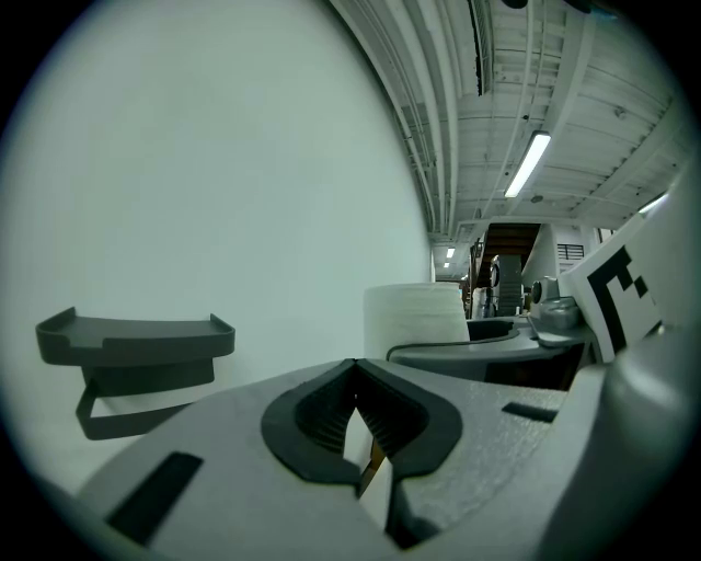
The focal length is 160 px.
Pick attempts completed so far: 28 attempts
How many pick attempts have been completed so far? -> So far, 28 attempts have been completed.
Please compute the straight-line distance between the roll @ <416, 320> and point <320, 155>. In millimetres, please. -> ~456mm
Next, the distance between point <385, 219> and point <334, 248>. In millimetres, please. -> ~489mm
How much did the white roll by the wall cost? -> The photo doesn't show what the roll cost, so I can't tell.
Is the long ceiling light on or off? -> On
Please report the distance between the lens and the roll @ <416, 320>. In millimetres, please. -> ~103mm
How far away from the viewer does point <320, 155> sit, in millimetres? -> ~366mm
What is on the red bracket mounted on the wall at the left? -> The bracket is dark grey, not red, and it's empty
